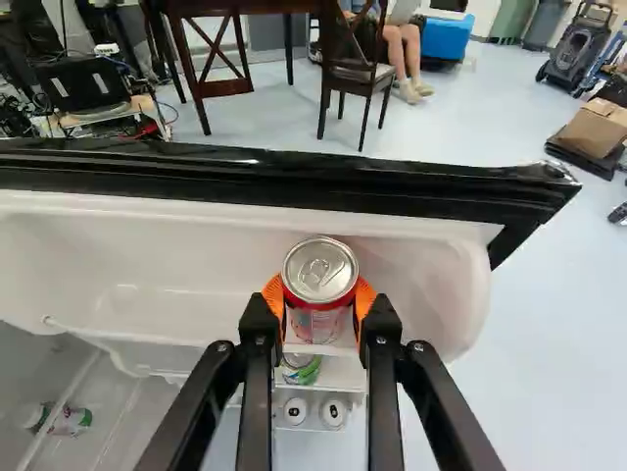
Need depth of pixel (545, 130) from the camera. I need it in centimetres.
217.3
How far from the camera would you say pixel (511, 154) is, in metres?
1.817
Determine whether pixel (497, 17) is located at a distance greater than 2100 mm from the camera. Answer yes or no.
Yes
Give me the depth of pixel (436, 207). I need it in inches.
6.2
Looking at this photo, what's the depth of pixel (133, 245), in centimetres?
20.2
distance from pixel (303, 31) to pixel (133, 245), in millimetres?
4174
